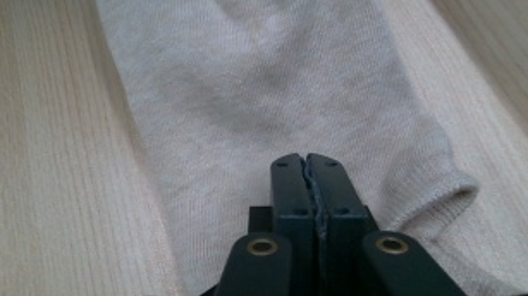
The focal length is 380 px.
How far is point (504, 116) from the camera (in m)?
0.120
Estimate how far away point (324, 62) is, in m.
0.121
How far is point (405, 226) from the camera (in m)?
0.098
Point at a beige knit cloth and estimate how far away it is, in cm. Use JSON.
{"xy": [251, 45], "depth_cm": 13.0}
